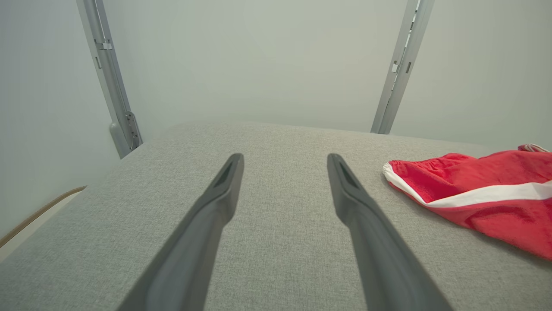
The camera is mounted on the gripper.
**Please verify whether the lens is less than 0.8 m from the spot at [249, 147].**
yes

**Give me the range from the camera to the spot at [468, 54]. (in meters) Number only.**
0.643

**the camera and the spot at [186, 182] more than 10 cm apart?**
yes

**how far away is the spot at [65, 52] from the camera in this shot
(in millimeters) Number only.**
532

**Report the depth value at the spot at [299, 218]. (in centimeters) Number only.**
25.5

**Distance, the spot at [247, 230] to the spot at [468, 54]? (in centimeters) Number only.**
85.8

